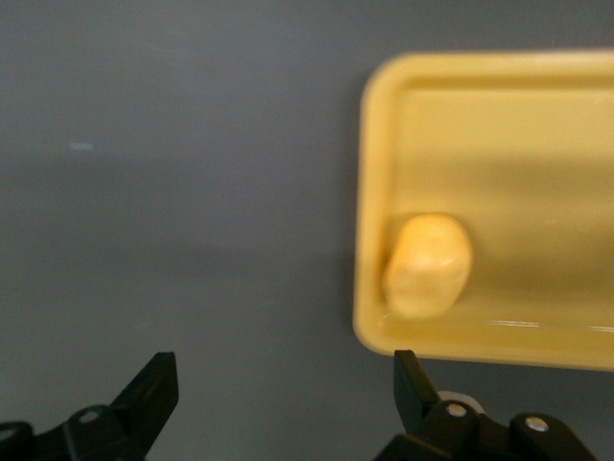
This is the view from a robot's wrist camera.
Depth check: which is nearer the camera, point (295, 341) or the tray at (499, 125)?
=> The tray at (499, 125) is nearer.
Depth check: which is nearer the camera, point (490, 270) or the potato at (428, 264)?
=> The potato at (428, 264) is nearer.
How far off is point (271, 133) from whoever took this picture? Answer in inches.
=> Close to 12.9 in.
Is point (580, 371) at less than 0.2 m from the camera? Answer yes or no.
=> no
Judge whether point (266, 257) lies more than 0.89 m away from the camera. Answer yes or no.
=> no
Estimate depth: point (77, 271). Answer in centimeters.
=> 40.8 cm from the camera.
